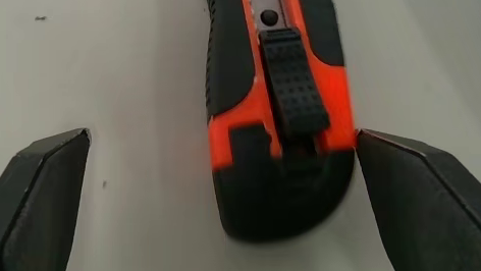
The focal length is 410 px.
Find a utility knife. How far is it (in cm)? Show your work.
Location: (272, 70)
Endpoints: (207, 61), (341, 49)
Span in the image = √((341 - 207)² + (61 - 49)²) = 135 px
Actual span ≈ 3.5 cm
Depth = focal length · actual span / span in the image = 410 · 3.5 / 135 = 10.6 cm
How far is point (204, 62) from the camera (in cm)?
12.0
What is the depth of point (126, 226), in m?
0.106
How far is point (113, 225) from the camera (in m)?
0.106
